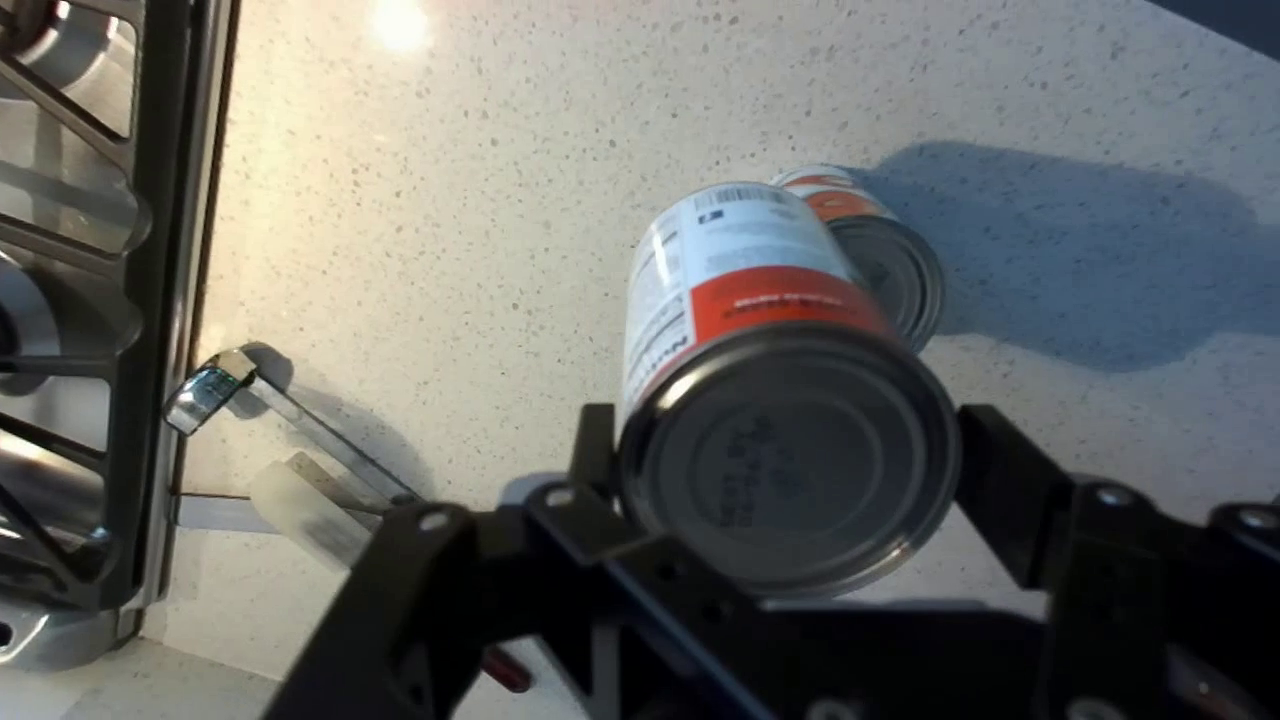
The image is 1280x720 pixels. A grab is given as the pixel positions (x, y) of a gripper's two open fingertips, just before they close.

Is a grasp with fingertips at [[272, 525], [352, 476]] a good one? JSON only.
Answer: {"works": true}

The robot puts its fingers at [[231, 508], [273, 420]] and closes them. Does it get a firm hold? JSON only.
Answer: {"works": false, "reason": "slips"}

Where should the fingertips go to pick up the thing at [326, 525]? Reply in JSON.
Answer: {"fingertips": [[250, 467], [357, 552]]}

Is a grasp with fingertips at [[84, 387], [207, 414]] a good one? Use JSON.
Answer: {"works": false, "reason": "finger_hits_object"}

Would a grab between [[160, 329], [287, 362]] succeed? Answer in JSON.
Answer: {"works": false, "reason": "slips"}

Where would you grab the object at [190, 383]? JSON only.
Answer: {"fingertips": [[189, 355], [253, 404]]}

